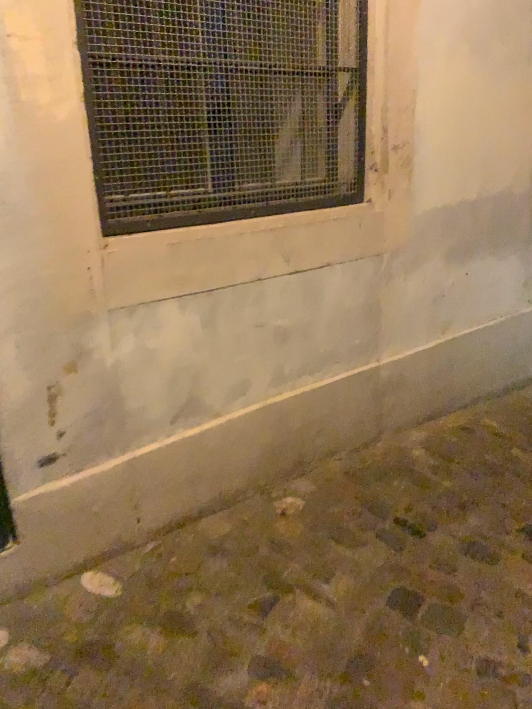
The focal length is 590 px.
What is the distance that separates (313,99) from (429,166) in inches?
21.9

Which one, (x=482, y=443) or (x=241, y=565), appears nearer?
(x=241, y=565)

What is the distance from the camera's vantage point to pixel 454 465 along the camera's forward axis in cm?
233

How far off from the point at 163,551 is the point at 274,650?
1.56ft

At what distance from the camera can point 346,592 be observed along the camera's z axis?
1665 mm

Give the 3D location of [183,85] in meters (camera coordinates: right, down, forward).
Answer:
(-0.23, -0.73, 1.65)

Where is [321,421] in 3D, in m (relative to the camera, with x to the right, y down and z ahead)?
(0.21, 0.28, 2.21)

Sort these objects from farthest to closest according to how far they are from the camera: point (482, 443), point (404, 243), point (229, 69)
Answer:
point (482, 443) > point (404, 243) > point (229, 69)

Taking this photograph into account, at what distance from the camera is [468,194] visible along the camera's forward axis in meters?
2.47

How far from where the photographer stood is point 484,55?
2.34 metres

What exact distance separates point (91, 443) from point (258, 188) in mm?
955

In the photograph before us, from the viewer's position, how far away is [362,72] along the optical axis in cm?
204

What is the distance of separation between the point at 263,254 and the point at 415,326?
0.90m

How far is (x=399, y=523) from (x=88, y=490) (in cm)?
101

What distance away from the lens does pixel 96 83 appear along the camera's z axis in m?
1.50

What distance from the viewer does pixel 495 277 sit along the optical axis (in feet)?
9.00

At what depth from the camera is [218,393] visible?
1892mm

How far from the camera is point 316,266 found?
2020mm

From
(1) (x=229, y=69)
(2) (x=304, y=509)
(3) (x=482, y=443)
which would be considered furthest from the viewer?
(3) (x=482, y=443)

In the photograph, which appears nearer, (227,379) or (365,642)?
(365,642)

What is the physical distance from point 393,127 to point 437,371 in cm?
108

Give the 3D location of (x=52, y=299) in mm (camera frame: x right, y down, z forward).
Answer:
(-527, -118, 1470)
